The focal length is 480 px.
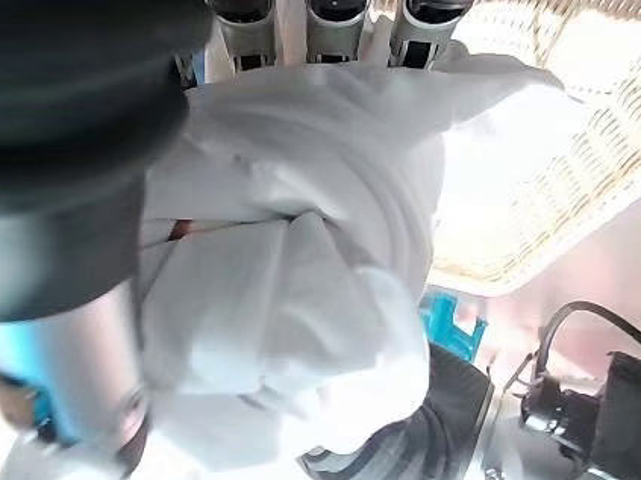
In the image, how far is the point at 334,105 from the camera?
0.12m

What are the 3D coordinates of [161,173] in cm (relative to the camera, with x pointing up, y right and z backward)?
(1.5, -3.6, -10.4)

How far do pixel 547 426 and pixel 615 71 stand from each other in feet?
0.92

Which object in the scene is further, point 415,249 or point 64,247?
point 415,249

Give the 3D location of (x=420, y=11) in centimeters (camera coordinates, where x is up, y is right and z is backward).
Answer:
(5.4, 2.3, -11.9)

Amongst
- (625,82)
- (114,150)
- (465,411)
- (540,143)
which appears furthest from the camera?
(625,82)

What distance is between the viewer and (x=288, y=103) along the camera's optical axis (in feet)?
0.39

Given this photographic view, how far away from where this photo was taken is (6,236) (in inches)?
2.41

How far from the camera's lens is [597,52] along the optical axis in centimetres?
36.3

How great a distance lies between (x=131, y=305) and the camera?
0.297 feet

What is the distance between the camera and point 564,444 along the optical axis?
0.22m

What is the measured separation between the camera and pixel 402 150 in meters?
0.13

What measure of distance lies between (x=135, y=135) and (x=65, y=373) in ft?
0.17

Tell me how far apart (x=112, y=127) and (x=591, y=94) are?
415 millimetres

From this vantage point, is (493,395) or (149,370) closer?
(149,370)

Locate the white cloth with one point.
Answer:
(305, 259)

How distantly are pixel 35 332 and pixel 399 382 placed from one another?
7.8 cm

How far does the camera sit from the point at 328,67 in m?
0.13
